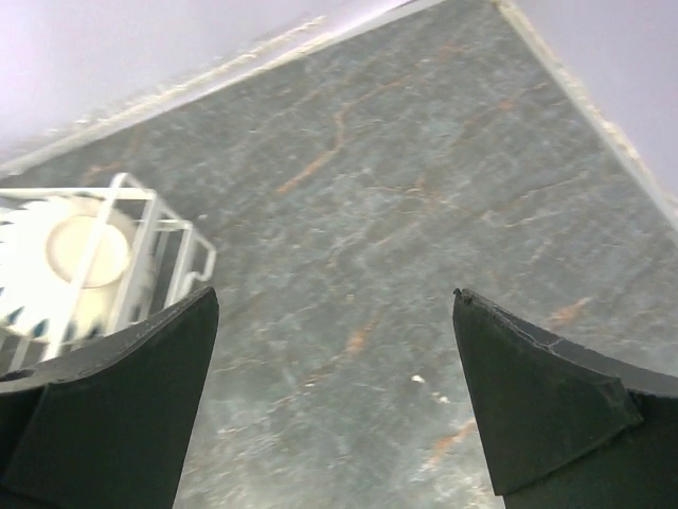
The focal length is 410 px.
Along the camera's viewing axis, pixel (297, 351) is thirty-four centimetres out.
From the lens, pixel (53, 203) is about twenty-nine centimetres away.
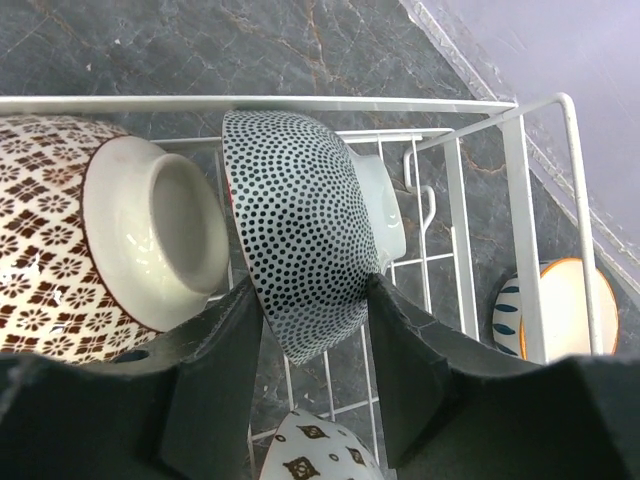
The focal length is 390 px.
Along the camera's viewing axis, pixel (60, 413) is three centimetres out.
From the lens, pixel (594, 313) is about nineteen centimetres away.
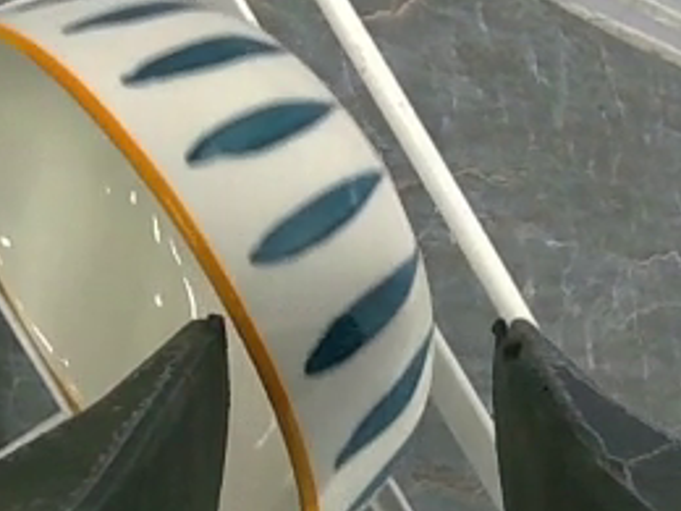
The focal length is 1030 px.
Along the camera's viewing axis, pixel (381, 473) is seventeen centimetres out.
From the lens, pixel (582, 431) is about ten centimetres away.
